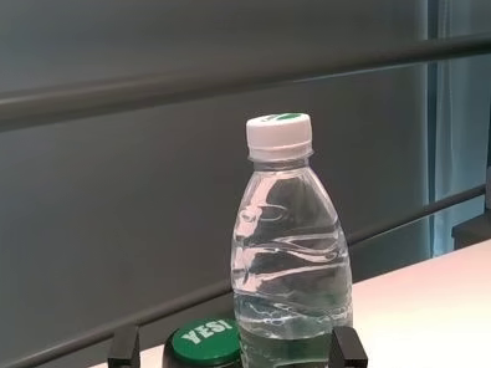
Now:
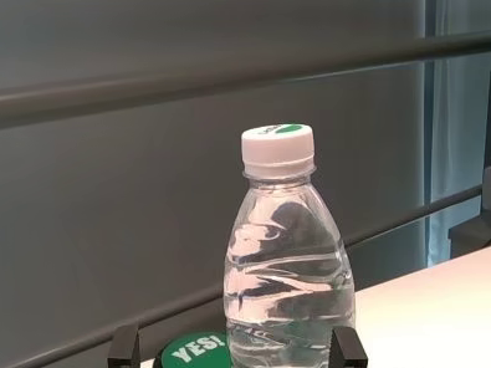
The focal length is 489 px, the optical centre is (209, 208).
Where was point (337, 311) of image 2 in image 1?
[336, 287]
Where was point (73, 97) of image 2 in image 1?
[86, 98]
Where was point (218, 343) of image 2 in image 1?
[225, 327]
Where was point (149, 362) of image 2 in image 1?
[160, 347]
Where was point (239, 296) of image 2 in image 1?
[244, 273]
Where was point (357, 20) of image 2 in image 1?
[360, 23]
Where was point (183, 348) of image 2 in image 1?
[192, 331]
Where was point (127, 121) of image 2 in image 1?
[136, 122]
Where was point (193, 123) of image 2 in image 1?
[200, 125]
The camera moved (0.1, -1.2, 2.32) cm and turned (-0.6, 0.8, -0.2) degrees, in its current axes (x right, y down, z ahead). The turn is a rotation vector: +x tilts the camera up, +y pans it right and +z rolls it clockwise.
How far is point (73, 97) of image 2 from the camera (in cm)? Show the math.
Same point in image 1: (86, 98)
Lens distortion: small
Without the rotation = (86, 98) rotated by (0.6, -0.8, 0.2) degrees = (79, 92)
Parallax in x = 79 − 73 = 6 px, too small to triangulate
Depth ≈ 58.6 cm
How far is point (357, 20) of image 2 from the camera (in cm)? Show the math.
Same point in image 1: (360, 23)
Lens distortion: small
Without the rotation = (360, 23) rotated by (0.6, -0.8, 0.2) degrees = (354, 18)
Parallax in x = 354 − 357 = -3 px, too small to triangulate
Depth ≈ 108.7 cm
